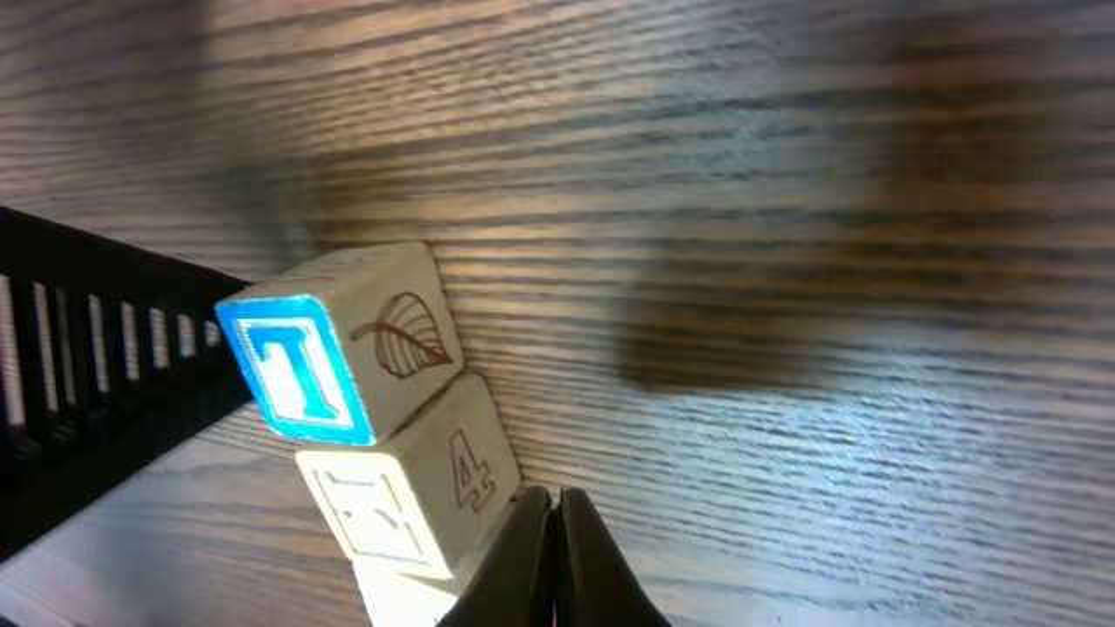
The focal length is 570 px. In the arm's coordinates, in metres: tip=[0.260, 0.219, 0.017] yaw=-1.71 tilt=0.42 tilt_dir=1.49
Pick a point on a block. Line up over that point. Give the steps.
Block: pixel (338, 330)
Going straight down, the gripper lands at: (606, 426)
Error right in the image ≈ -0.039 m
Error up in the image ≈ 0.028 m
Image right, in the arm's axes = (cos(yaw), sin(yaw)) = (cos(-1.71), sin(-1.71)) = (-0.139, -0.990)
Image up, in the arm's axes = (-sin(yaw), cos(yaw)) = (0.990, -0.139)
Move = error right * image right + error up * image up = -0.039 * (-0.139, -0.990) + 0.028 * (0.990, -0.139) = (0.033, 0.035) m
New position = tip + move = (0.260, 0.219) + (0.033, 0.035) = (0.293, 0.254) m
Length of the move = sqrt(0.033^2 + 0.035^2) = 0.048 m
Lined up before the move (within 0.02 m)? 0.048 >= 0.02, so no
